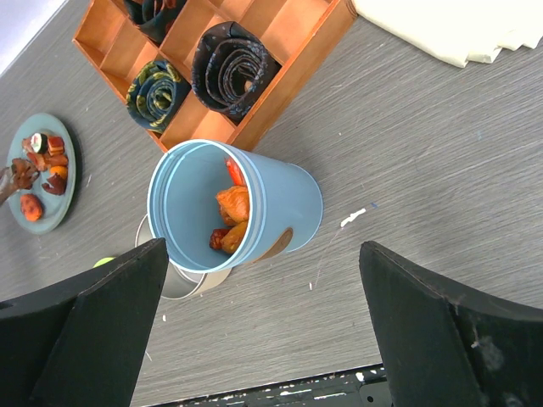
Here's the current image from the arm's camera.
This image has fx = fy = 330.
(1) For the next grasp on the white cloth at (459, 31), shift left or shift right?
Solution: right
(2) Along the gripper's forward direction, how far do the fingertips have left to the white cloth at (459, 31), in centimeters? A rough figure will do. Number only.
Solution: 23
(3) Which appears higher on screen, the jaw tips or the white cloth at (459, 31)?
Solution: The white cloth at (459, 31).
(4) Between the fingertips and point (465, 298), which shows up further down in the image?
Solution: Point (465, 298).
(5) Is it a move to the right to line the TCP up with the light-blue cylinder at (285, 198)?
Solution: Yes.
